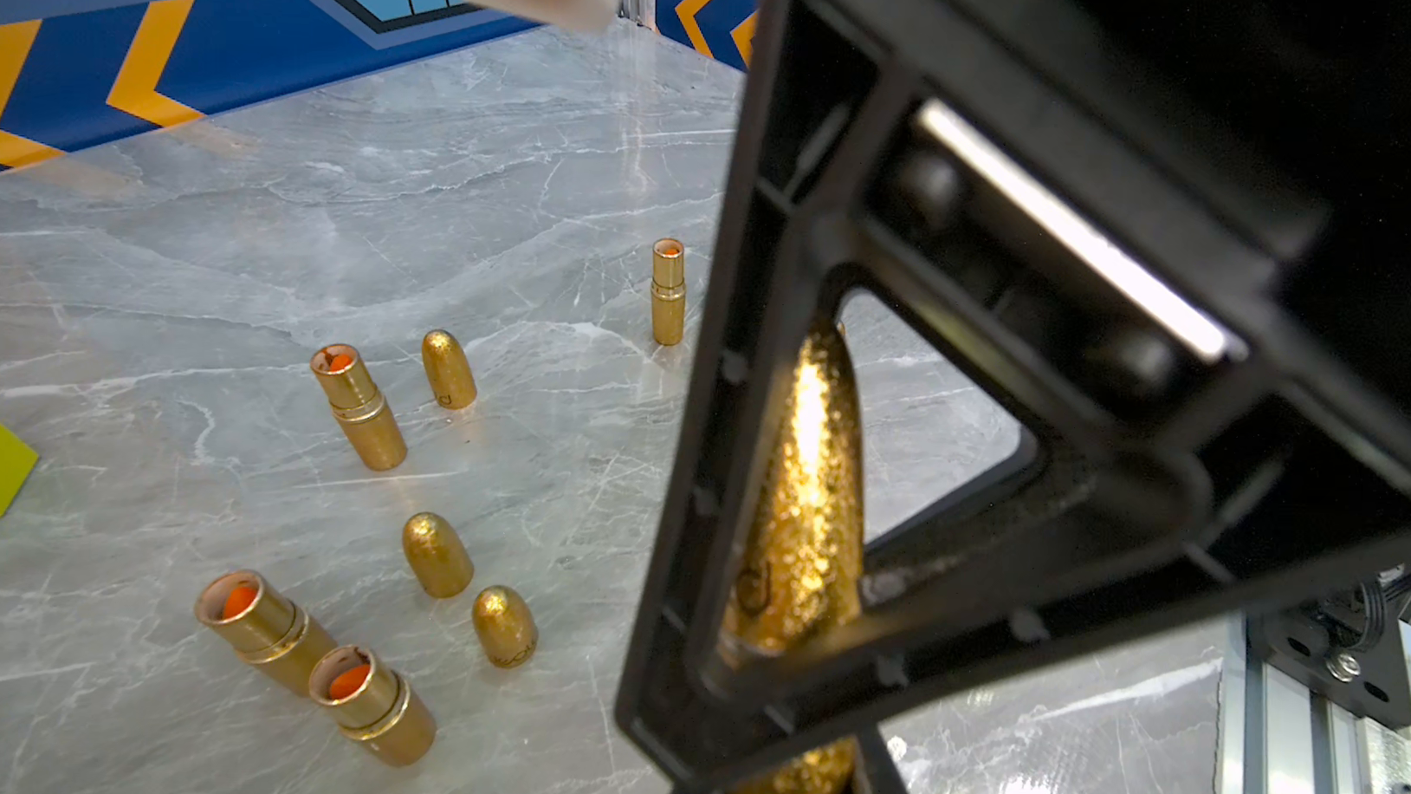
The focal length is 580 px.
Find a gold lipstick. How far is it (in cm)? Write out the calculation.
Position in the image: (360, 409)
Endpoints: (329, 346), (390, 468)
Size in pixels = sqrt((390 - 329)^2 + (468 - 346)^2) = 136 px
Physical size: about 5.8 cm
Depth = focal length * physical size / size in pixels = 580 * 5.8 / 136 = 24.7 cm
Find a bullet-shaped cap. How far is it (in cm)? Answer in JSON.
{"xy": [436, 553], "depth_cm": 22.3}
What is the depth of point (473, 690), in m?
0.221
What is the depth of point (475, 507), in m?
0.267
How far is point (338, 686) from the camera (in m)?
0.165
